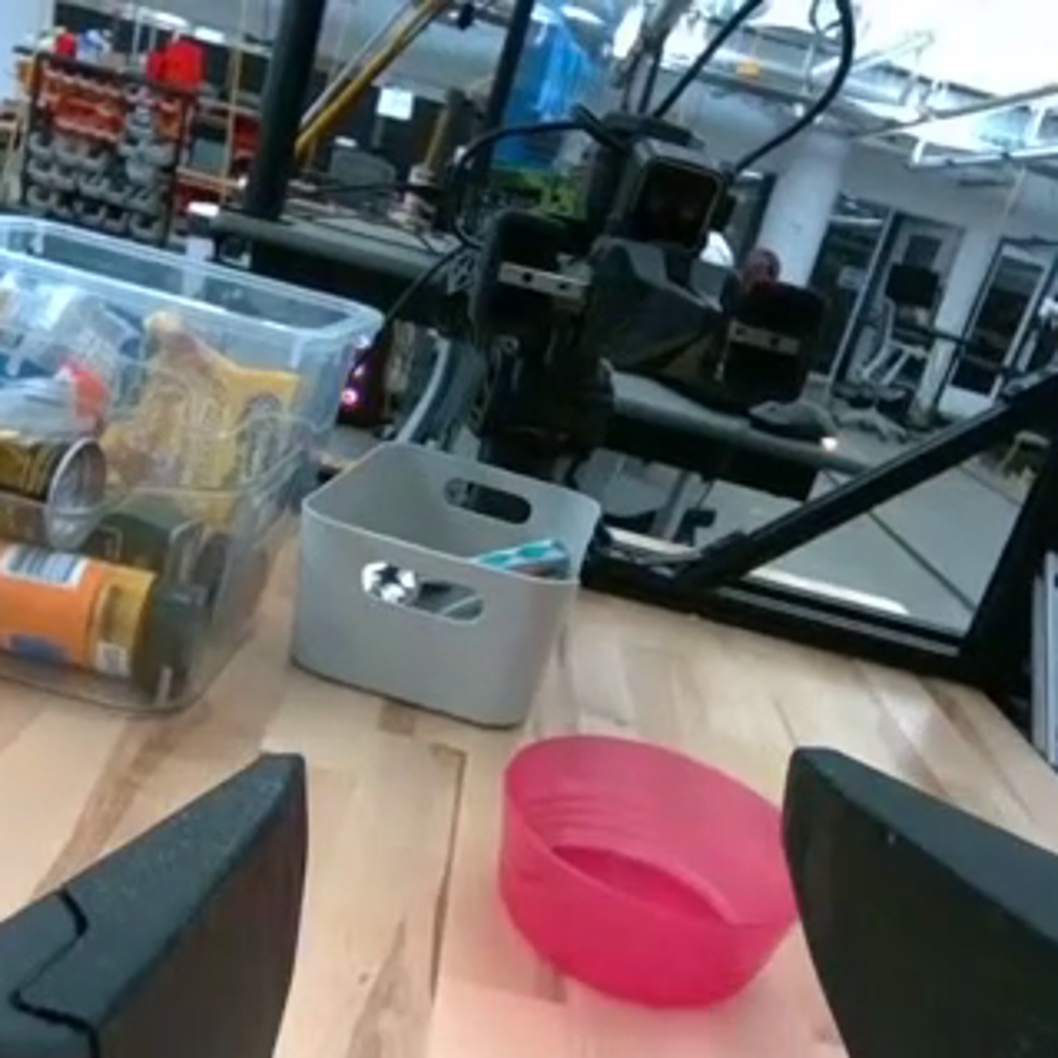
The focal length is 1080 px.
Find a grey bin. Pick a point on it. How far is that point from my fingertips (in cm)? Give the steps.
Where the fingertips would meet: at (553, 796), depth ≈ 11.0 cm
Grey bin: at (439, 582), depth ≈ 52.5 cm
Forward = object depth − fingertip depth = 52.5 − 11.0 = 41.5 cm
Right of the fingertips ≈ -1.7 cm
Down from the fingertips ≈ -3.2 cm
Total distance = √(forward² + right² + down²) = √(41.5² + (-1.7)² + (-3.2)²) = 41.7 cm
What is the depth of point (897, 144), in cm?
403.4
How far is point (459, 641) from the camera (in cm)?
51.7
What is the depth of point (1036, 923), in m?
0.07
